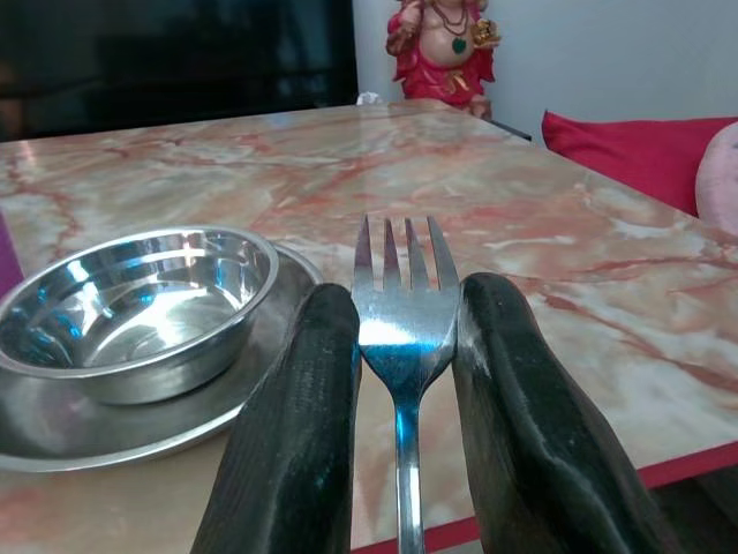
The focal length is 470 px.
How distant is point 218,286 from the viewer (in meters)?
0.30

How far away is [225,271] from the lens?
297 millimetres

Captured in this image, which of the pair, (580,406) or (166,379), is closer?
(580,406)

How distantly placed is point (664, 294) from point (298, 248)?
27.4 centimetres

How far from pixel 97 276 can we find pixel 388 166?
15.06 inches

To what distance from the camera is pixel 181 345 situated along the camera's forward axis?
207 mm

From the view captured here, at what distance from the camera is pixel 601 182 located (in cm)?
49.5

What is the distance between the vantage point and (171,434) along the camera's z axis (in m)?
0.22

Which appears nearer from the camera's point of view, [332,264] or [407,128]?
[332,264]

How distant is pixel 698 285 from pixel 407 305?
0.30m

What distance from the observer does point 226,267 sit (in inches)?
11.72

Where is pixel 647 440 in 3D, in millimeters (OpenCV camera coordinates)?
(125, 75, 212)

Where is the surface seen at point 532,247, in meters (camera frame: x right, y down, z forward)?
(0.127, -0.023, 0.376)

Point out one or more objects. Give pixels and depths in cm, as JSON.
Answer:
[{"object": "steel plate", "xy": [69, 433], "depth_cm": 20.7}, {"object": "fork", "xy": [398, 313], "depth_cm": 10.5}]

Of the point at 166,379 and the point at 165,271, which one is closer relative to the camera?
the point at 166,379

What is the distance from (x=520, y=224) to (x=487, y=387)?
36.8cm

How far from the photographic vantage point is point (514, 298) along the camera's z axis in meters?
0.09

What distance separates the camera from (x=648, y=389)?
9.38 inches
